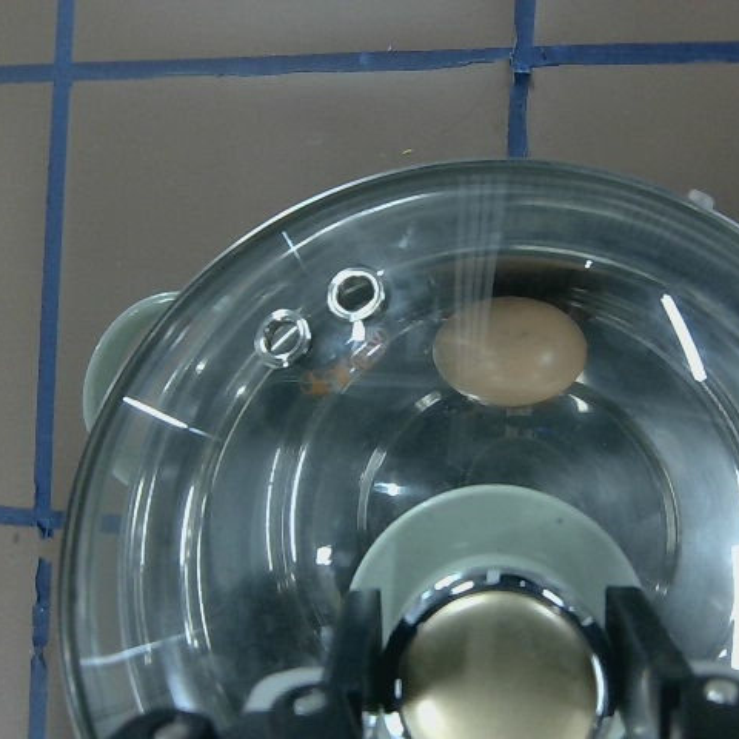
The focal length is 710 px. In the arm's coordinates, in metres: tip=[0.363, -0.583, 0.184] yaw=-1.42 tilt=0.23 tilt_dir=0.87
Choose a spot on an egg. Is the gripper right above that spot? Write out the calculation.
Egg: pixel (508, 353)
Spot straight below the gripper: (493, 632)
Error right in the picture ≈ -0.002 m
Error up in the picture ≈ 0.074 m
Picture right, in the arm's axes = (cos(yaw), sin(yaw)) = (cos(-1.42), sin(-1.42)) = (0.150, -0.989)
Picture up, in the arm's axes = (-sin(yaw), cos(yaw)) = (0.989, 0.150)
Move = error right · picture right + error up · picture up = -0.002 · (0.150, -0.989) + 0.074 · (0.989, 0.150) = (0.073, 0.013) m
Goal = tip + move = (0.363, -0.583) + (0.073, 0.013) = (0.436, -0.570) m
Length of the move = √(0.073² + 0.013²) = 0.074 m
Lined up (within 0.02 m)? 0.074 ≥ 0.02, so no
